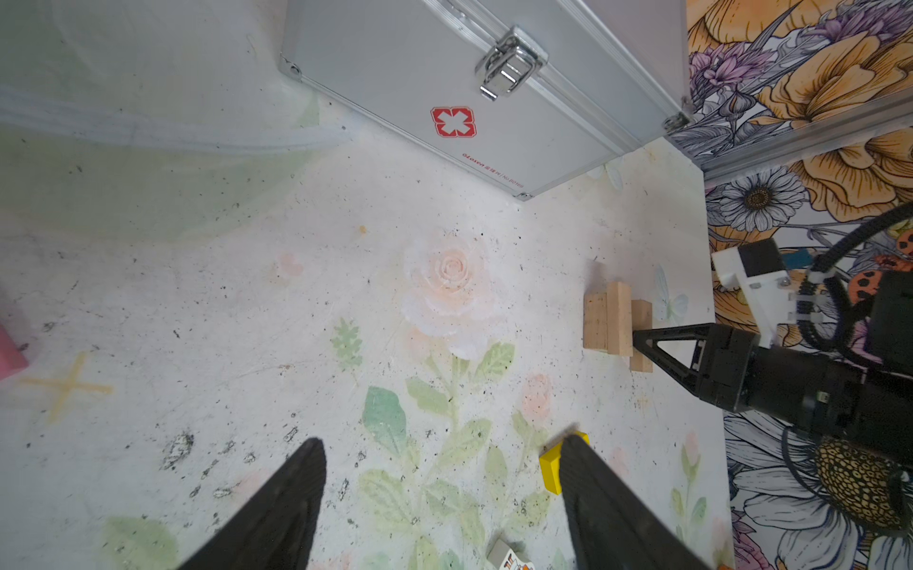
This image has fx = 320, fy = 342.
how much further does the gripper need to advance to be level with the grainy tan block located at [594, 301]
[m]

0.258 metres

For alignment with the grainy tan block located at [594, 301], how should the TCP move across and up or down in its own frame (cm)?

17.8 centimetres right / 10.7 centimetres down

